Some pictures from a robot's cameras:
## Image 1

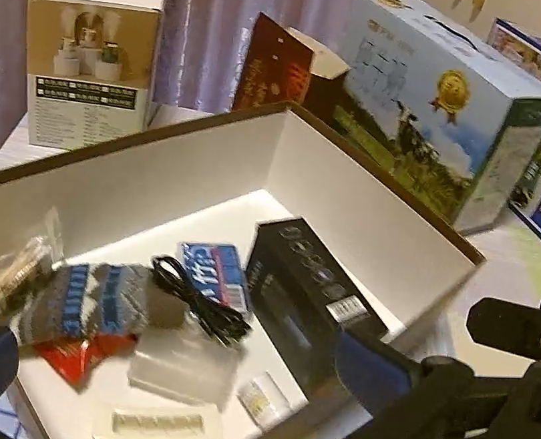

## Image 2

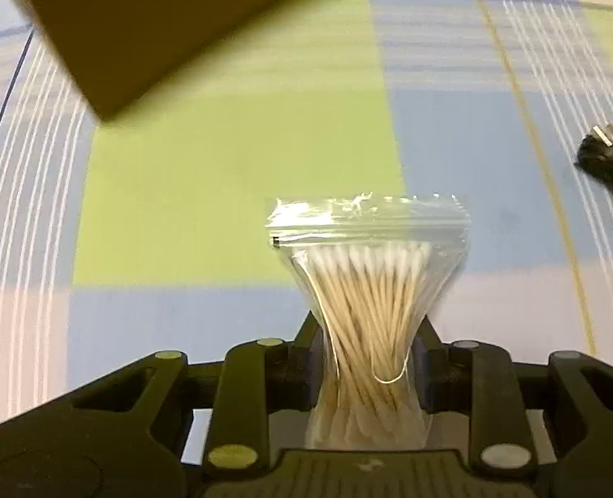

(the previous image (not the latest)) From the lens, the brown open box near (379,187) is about 435 mm away.
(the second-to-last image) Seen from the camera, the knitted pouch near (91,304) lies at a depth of 329 mm.
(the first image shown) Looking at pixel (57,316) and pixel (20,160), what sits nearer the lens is pixel (57,316).
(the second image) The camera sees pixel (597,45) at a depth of 222 mm.
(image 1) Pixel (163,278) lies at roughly 371 mm from the camera.
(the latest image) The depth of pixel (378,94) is 210 mm.
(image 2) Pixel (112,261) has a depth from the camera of 185 mm.
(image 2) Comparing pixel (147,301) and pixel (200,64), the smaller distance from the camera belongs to pixel (147,301).
